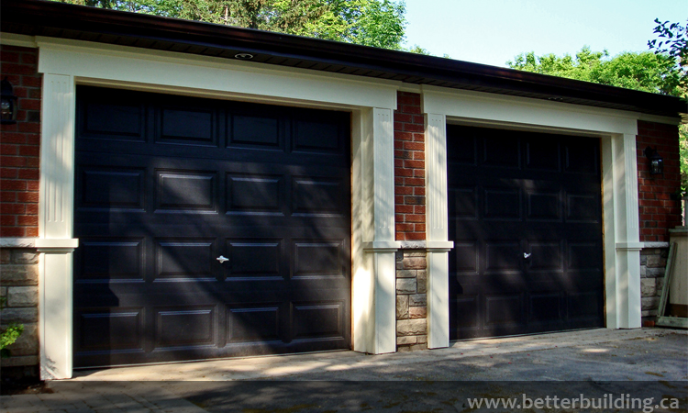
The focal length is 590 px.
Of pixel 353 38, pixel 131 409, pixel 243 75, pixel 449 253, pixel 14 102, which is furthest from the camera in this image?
pixel 353 38

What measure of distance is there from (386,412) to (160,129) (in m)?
3.42

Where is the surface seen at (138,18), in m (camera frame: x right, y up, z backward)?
(-1.75, 1.59, -5.00)

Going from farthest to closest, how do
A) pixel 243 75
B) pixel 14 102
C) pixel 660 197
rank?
pixel 660 197, pixel 243 75, pixel 14 102

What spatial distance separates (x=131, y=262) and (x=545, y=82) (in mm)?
5020

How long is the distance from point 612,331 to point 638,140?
8.79ft

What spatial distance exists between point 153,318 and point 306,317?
1558mm

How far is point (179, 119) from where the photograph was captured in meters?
5.78

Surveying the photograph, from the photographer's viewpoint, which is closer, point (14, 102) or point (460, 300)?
point (14, 102)

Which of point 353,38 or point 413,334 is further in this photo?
point 353,38

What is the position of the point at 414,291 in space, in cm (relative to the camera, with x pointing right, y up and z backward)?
(77, -93, -648)

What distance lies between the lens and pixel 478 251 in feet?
23.7

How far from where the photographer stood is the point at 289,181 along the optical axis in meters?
6.21

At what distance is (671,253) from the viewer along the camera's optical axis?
26.8 feet

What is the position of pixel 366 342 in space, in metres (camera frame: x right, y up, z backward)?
(0.24, -1.46, -6.32)

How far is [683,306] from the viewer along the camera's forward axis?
798 cm

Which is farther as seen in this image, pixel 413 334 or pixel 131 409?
pixel 413 334

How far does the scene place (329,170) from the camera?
6.44m

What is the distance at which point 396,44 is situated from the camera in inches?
1060

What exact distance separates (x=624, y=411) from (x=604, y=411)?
0.45 feet

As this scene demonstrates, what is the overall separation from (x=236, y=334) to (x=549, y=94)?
4.62 meters

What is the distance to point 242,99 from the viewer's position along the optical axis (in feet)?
19.5

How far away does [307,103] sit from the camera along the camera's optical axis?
619cm
